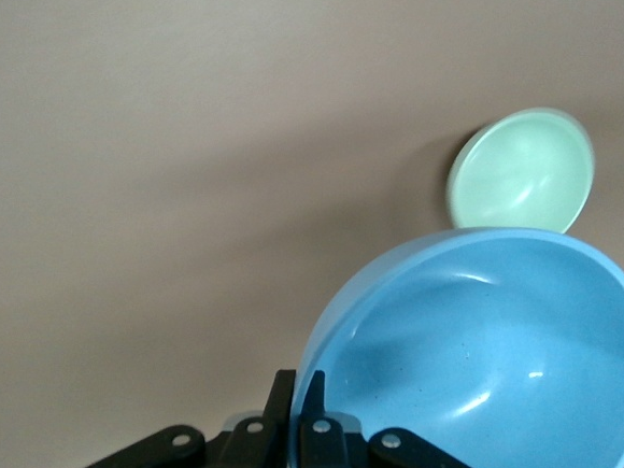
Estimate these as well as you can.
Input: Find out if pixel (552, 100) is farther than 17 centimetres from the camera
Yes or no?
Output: Yes.
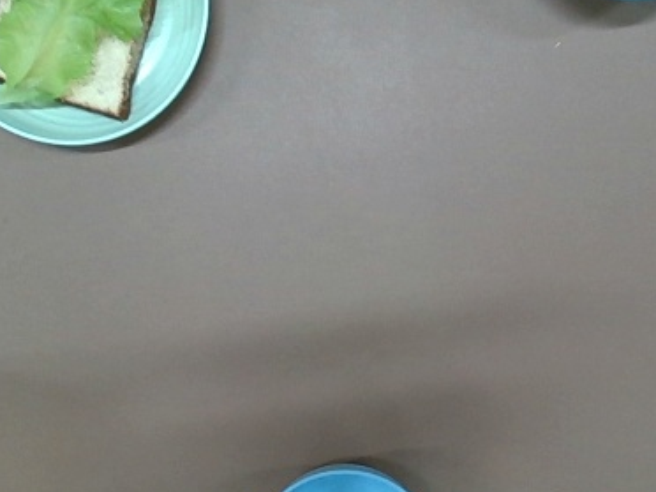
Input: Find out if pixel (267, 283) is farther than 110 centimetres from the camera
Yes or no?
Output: No.
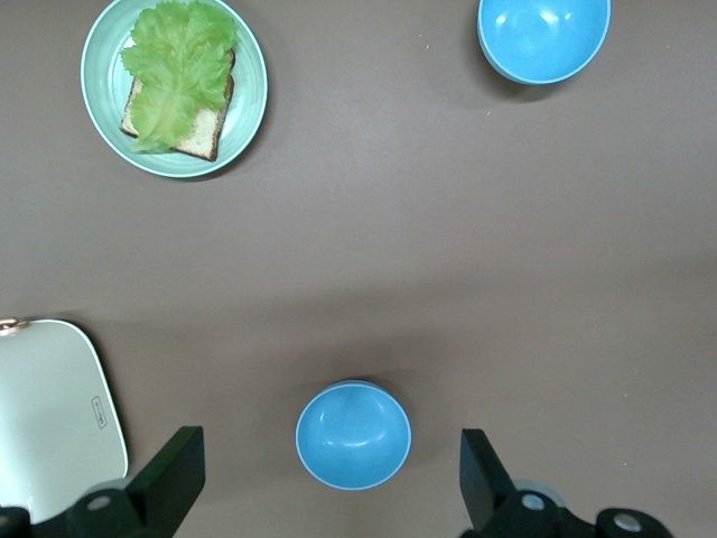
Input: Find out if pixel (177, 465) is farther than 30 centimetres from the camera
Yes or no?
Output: No.
